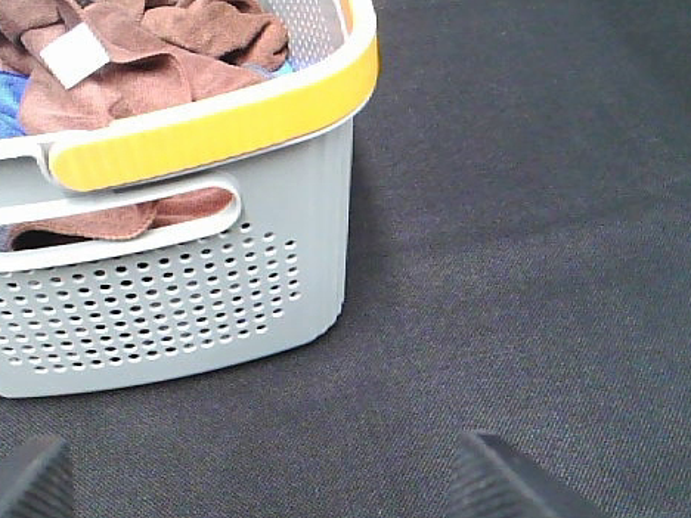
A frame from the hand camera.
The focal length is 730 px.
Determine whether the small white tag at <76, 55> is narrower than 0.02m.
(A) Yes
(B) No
(B) No
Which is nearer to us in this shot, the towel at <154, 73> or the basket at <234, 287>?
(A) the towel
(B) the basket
(B) the basket
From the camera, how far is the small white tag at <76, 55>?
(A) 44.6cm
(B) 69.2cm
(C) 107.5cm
(A) 44.6cm
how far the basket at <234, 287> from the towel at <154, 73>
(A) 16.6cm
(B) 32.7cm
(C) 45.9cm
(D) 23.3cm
(A) 16.6cm
